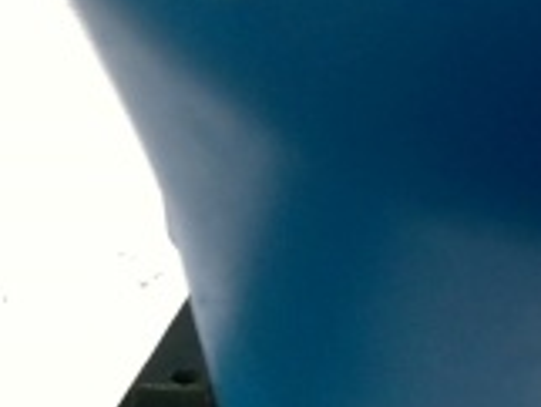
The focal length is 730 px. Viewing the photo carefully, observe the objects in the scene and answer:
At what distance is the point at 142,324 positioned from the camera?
8.21 inches

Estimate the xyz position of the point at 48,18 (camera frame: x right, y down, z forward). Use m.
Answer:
(-0.092, -0.077, 0.331)

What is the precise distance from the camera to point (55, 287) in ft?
0.727

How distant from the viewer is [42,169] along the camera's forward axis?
0.261 m

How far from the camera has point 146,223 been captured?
23.7cm

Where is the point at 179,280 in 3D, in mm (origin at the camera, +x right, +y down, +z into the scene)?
(-26, 23, 219)

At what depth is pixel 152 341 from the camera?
20.3cm

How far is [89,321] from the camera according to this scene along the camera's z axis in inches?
8.32

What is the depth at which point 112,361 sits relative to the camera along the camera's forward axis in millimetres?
201

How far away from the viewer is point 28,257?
0.759 ft

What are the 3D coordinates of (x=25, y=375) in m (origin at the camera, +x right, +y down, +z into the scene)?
(-0.064, 0.046, 0.200)

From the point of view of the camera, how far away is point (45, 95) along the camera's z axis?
0.292 metres
